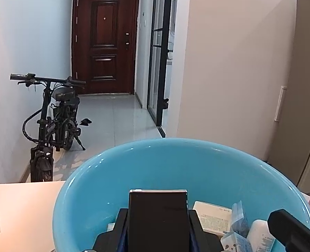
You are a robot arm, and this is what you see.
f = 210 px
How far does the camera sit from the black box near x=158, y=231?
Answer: 3.6 in
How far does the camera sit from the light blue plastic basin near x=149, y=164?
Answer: 13.1 in
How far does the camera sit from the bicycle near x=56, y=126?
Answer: 57.4 in
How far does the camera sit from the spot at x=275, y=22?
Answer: 53.4 in
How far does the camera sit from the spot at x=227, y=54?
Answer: 56.0 in
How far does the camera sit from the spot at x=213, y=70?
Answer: 57.2 in
